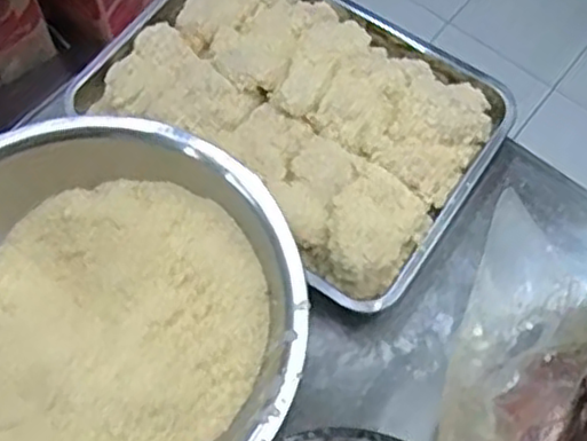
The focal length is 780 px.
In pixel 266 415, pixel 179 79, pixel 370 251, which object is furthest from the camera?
pixel 179 79

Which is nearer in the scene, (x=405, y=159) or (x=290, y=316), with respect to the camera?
(x=290, y=316)

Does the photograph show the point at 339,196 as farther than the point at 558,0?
No

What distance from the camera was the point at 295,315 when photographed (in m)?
0.606

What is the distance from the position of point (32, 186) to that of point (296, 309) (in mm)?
282

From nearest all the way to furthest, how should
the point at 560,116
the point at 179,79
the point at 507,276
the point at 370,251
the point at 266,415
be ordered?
the point at 507,276 < the point at 266,415 < the point at 370,251 < the point at 179,79 < the point at 560,116

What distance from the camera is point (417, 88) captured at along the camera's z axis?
73.8 centimetres

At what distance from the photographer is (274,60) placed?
30.01 inches

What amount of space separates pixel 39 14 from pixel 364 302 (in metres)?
1.120

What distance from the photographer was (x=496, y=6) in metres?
1.813

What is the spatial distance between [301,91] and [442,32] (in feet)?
3.728

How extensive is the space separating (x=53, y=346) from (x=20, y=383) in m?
0.038

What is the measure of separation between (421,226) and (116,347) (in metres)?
0.288

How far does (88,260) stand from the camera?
703 mm

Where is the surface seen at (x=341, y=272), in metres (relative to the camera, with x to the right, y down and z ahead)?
(0.042, 0.045, 0.682)

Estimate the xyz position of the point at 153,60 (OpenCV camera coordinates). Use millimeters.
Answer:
(-137, -157, 760)

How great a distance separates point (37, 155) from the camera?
2.289 feet

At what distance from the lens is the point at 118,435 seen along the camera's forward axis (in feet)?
2.117

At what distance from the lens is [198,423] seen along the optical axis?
0.656 metres

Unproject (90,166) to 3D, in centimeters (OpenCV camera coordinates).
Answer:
(-18.5, -4.9, 71.3)

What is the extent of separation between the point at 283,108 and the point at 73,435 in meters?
0.342

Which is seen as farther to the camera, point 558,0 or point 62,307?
point 558,0

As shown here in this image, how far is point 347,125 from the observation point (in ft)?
2.409
